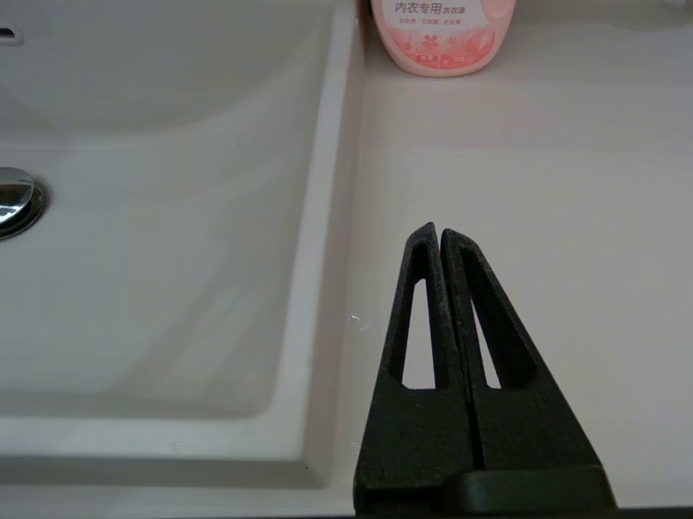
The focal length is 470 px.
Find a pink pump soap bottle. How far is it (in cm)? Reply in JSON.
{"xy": [444, 35], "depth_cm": 35.1}
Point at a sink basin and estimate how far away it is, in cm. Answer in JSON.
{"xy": [143, 320], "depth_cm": 33.0}
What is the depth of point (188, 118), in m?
0.413
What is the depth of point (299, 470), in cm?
20.7
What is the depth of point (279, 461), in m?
0.195
